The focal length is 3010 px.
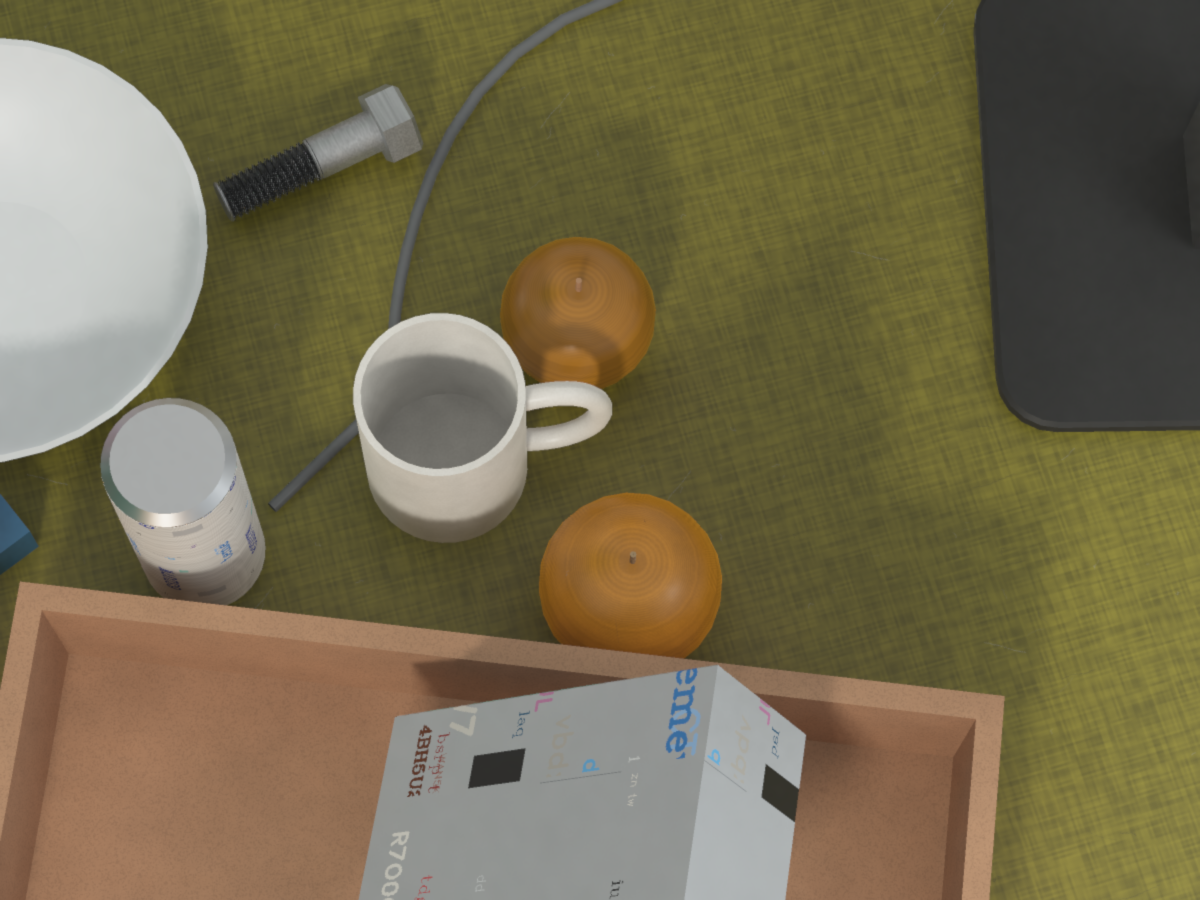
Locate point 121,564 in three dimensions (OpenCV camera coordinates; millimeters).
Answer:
(-206, 49, 1298)

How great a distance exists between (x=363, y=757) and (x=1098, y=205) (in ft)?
1.342

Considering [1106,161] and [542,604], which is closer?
[542,604]

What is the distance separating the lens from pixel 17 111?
4.395ft

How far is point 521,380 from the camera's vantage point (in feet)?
4.021

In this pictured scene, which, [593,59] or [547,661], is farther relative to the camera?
[593,59]

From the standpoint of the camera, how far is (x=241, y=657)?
1252 mm

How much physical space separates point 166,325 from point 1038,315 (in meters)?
0.382

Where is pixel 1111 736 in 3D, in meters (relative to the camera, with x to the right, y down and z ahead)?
(0.218, 0.122, 1.282)

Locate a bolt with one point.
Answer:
[327,152]

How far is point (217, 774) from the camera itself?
49.90 inches

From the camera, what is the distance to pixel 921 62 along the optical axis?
4.521 feet

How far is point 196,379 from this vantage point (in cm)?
132.5

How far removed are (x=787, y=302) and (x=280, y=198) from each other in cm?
23.0

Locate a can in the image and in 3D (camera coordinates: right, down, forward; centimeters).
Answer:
[184,501], at (-16.1, 2.0, 116.8)

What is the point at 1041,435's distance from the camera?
1323 mm

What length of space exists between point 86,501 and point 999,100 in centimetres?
44.6

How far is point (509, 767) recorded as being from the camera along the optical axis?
1.150 metres
